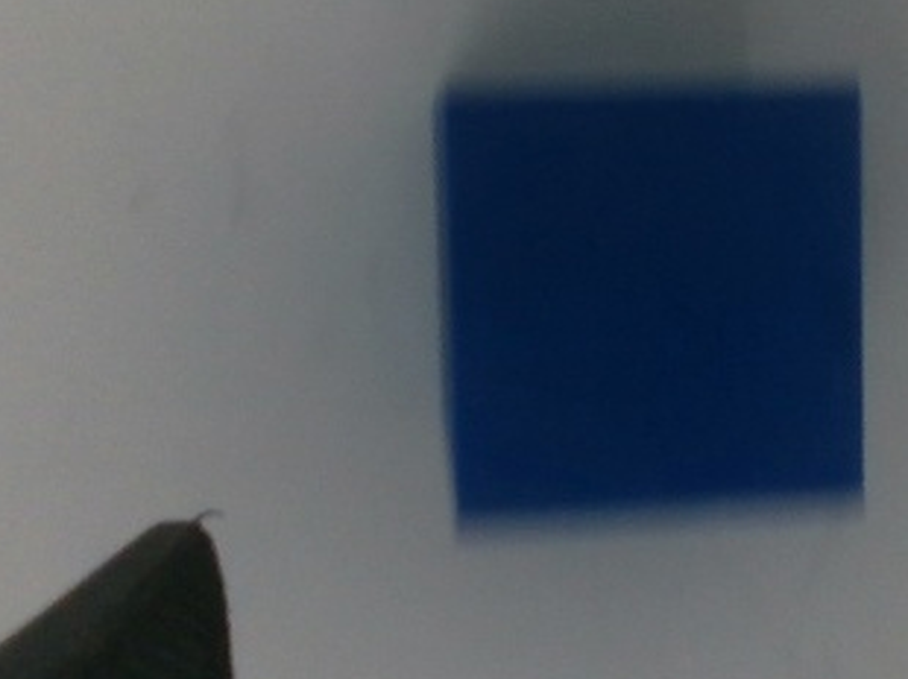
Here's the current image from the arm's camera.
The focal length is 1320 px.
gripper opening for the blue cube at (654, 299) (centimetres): 5.2
